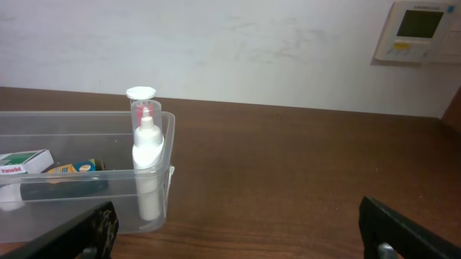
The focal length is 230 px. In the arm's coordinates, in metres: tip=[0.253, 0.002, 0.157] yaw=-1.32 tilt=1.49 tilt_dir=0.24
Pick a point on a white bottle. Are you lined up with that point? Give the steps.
White bottle: pixel (148, 155)
Spot straight below the gripper: below the image
Gap right in the image ≈ -0.079 m
Gap up in the image ≈ 0.131 m
Image right, in the arm's axes = (cos(yaw), sin(yaw)) = (cos(-1.32), sin(-1.32)) = (0.248, -0.969)
Image up, in the arm's axes = (-sin(yaw), cos(yaw)) = (0.969, 0.248)
Move = gap right × image right + gap up × image up = -0.079 × (0.248, -0.969) + 0.131 × (0.969, 0.248) = (0.107, 0.109) m
New position = tip + move = (0.253, 0.002) + (0.107, 0.109) = (0.360, 0.111) m
Distance to move = √(0.107² + 0.109²) = 0.153 m
Lined up (within 0.02 m)? 0.153 ≥ 0.02, so no
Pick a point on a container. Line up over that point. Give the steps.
Container: pixel (168, 129)
Spot straight below the gripper: below the image
Gap right in the image ≈ -0.069 m
Gap up in the image ≈ 0.181 m
Image right, in the arm's axes = (cos(yaw), sin(yaw)) = (cos(-1.32), sin(-1.32)) = (0.248, -0.969)
Image up, in the arm's axes = (-sin(yaw), cos(yaw)) = (0.969, 0.248)
Move = gap right × image right + gap up × image up = -0.069 × (0.248, -0.969) + 0.181 × (0.969, 0.248) = (0.158, 0.112) m
New position = tip + move = (0.253, 0.002) + (0.158, 0.112) = (0.411, 0.114) m
Distance to move = √(0.158² + 0.112²) = 0.194 m
Lined up before moving (within 0.02 m)? 0.194 ≥ 0.02, so no
